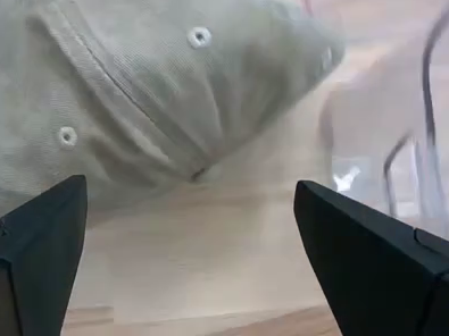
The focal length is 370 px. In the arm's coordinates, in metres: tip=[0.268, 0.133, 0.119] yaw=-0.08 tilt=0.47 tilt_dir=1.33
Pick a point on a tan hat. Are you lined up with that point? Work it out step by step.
Tan hat: pixel (134, 87)
Going straight down, the gripper lands at: (172, 187)
Error right in the image ≈ -0.022 m
Error up in the image ≈ 0.040 m
Image right, in the arm's axes = (cos(yaw), sin(yaw)) = (cos(-0.08), sin(-0.08)) = (0.997, -0.080)
Image up, in the arm's axes = (-sin(yaw), cos(yaw)) = (0.080, 0.997)
Move = error right * image right + error up * image up = -0.022 * (0.997, -0.080) + 0.040 * (0.080, 0.997) = (-0.019, 0.042) m
Target = tip + move = (0.268, 0.133) + (-0.019, 0.042) = (0.249, 0.175) m
Length of the move = sqrt((-0.019)^2 + 0.042^2) = 0.046 m
Lined up (within 0.02 m)? 0.046 >= 0.02, so no
